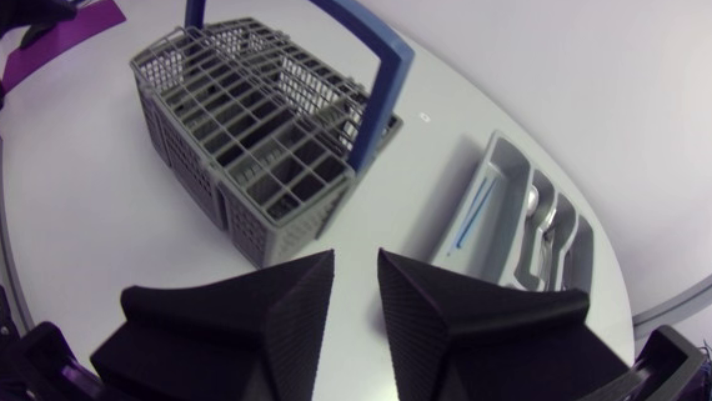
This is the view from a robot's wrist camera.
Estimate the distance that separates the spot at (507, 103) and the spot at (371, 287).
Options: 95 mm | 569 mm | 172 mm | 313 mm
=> 569 mm
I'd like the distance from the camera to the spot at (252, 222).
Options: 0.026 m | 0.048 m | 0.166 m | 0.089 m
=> 0.166 m
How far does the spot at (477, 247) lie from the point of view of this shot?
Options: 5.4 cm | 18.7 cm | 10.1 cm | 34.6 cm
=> 34.6 cm
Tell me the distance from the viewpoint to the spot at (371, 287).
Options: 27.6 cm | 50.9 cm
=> 27.6 cm
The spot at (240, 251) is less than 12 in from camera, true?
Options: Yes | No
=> Yes
